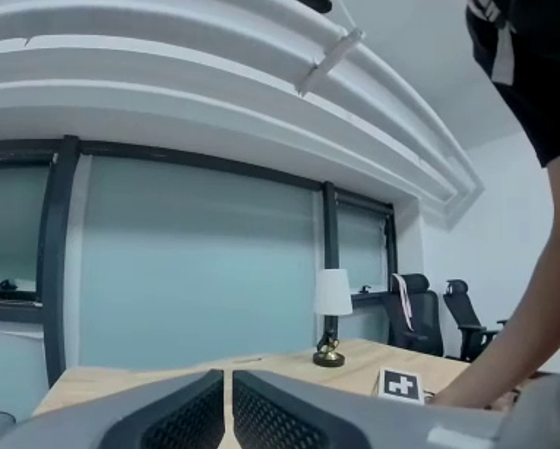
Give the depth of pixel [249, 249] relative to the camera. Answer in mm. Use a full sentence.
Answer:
From the lens, pixel [249, 249] is about 1345 mm away.
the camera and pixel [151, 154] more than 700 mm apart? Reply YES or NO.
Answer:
YES
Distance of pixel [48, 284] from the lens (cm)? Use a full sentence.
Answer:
The range from the camera to pixel [48, 284] is 61.9 cm.
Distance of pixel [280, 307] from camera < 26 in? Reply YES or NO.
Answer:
NO
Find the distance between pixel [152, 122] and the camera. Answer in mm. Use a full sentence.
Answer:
From the viewpoint of this photo, pixel [152, 122] is 897 mm away.
